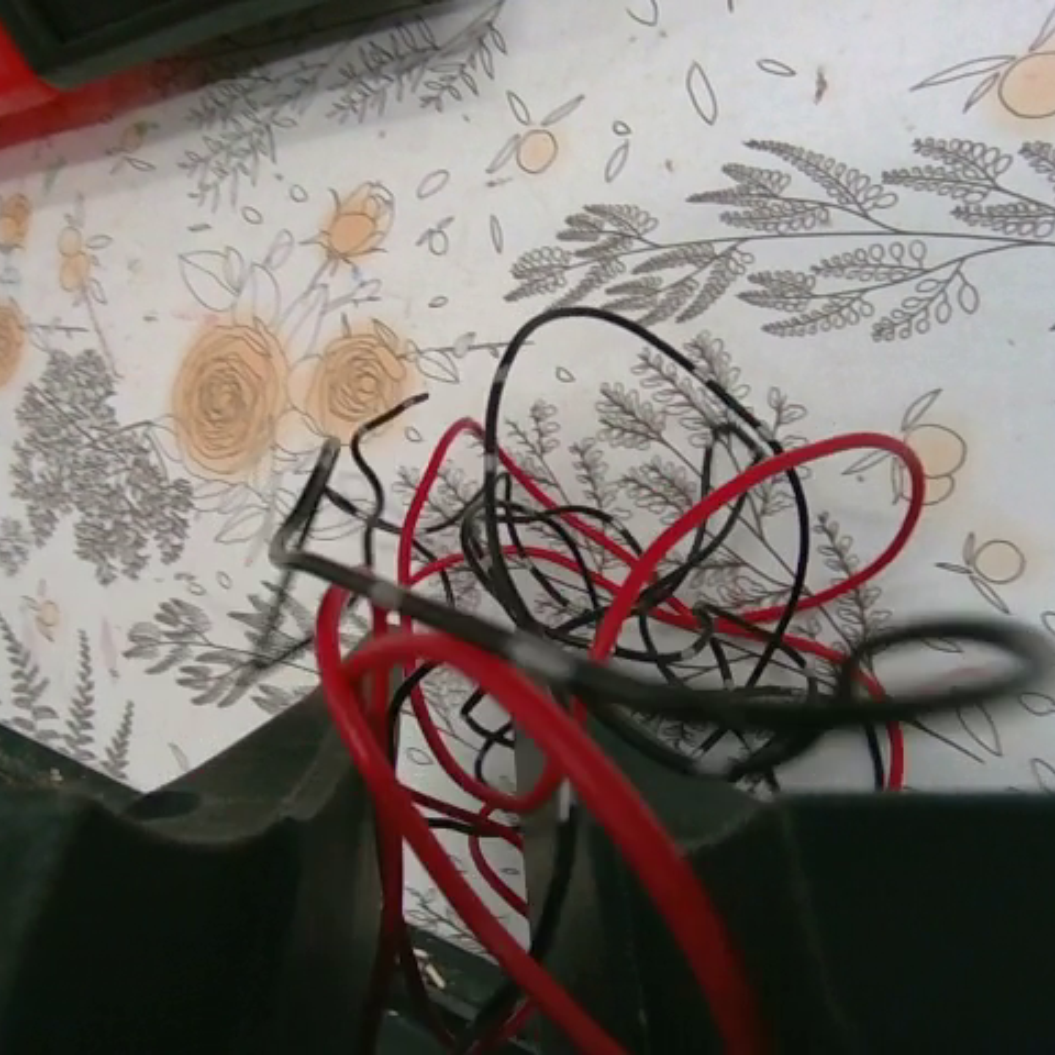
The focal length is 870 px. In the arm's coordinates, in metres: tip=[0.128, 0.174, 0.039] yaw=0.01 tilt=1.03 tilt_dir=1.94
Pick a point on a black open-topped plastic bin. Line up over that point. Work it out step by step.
Black open-topped plastic bin: at (75, 42)
Where the gripper would land: (525, 640)
Gap right in the image ~ -0.104 m
Gap up in the image ~ 0.141 m
Image right, in the arm's axes = (cos(yaw), sin(yaw)) = (cos(0.01), sin(0.01)) = (1.000, 0.010)
Image up, in the arm's axes = (-sin(yaw), cos(yaw)) = (-0.010, 1.000)
Move = gap right * image right + gap up * image up = -0.104 * (1.000, 0.010) + 0.141 * (-0.010, 1.000) = (-0.105, 0.140) m
Target = tip + move = (0.128, 0.174) + (-0.105, 0.140) = (0.023, 0.314) m
Length of the move = sqrt((-0.105)**2 + 0.140**2) = 0.175 m
Lined up already (within 0.02 m)? 0.175 >= 0.02, so no
